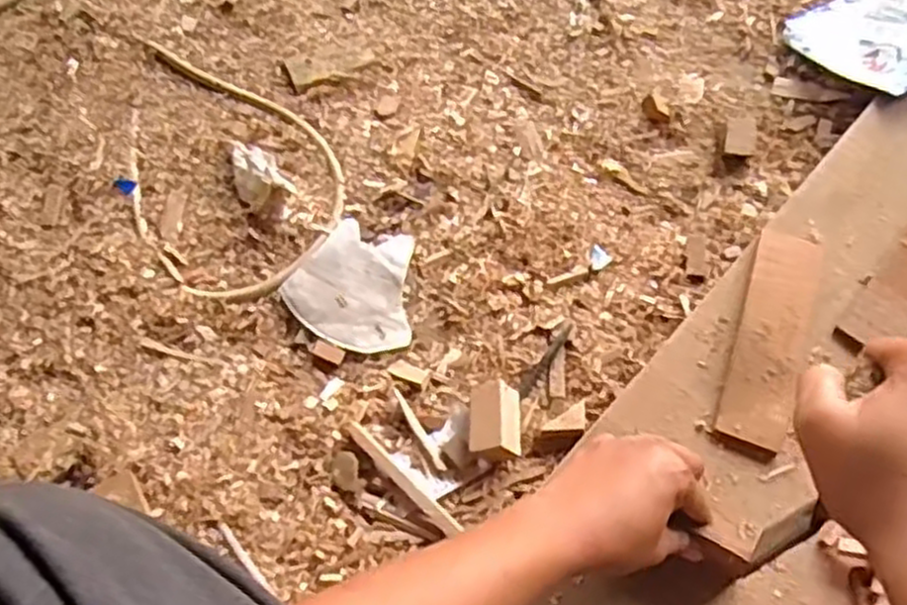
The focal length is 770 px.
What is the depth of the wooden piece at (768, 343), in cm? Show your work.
Endpoints: (799, 236), (746, 450)
Physical span ≈ 17.6 cm
Span in pixels = √((799 − 746)² + (450 − 236)²) = 220 px
Depth = focal length × physical span / span in pixels = 770 × 17.6 / 220 = 61.6 cm
